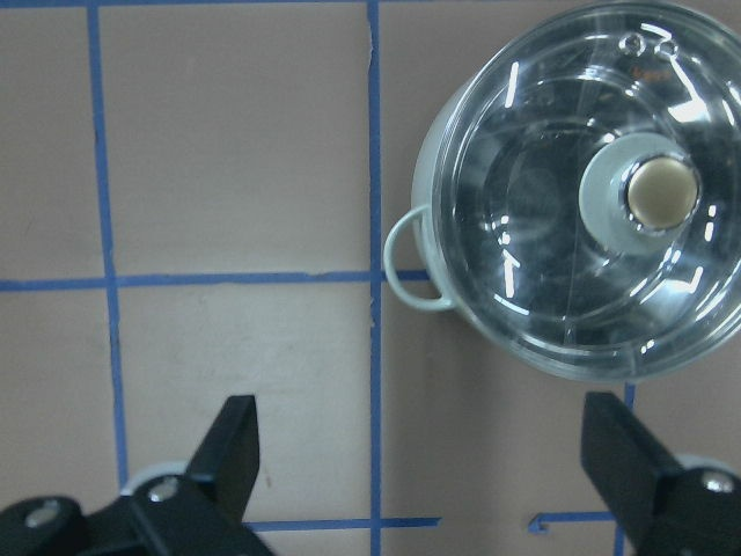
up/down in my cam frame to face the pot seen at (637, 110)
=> Up.
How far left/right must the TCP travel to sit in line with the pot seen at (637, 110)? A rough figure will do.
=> 17 centimeters to the right.
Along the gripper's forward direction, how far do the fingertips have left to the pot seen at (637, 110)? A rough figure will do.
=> 26 centimeters.
